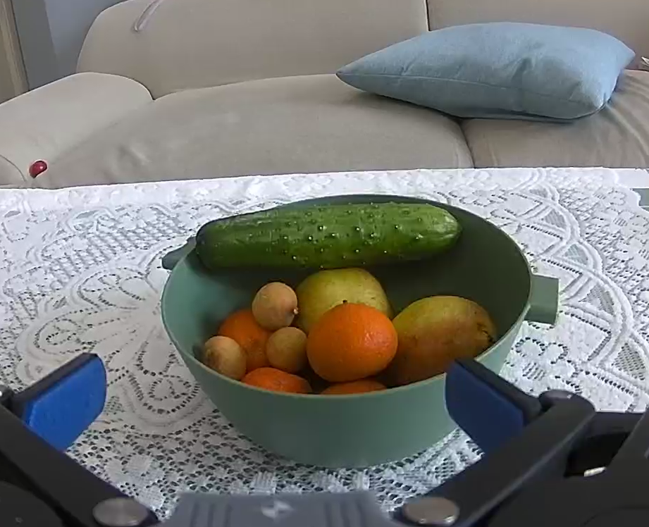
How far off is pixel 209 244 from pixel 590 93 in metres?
0.589

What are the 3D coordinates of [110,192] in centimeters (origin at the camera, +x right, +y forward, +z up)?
(-27.9, 64.6, 9.1)

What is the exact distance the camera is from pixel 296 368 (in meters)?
0.277

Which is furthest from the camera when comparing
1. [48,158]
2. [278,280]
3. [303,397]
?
[48,158]

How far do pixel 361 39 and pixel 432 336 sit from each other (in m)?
1.110

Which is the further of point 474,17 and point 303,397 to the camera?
point 474,17

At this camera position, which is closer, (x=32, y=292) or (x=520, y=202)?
(x=32, y=292)

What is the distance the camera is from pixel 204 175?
68.7 cm

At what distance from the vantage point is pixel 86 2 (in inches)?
56.07

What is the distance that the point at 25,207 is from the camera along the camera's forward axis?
632mm

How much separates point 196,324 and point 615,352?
0.264 meters

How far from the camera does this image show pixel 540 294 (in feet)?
0.772

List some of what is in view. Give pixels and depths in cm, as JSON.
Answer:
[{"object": "green bowl", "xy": [356, 430], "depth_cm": 20.5}]

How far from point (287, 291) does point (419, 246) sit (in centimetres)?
8.3

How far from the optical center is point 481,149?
71.2 centimetres

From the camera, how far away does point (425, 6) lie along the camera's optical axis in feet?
3.866

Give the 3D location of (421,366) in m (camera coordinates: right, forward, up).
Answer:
(0.048, 0.254, -0.050)

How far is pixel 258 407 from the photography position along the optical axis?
0.208 metres
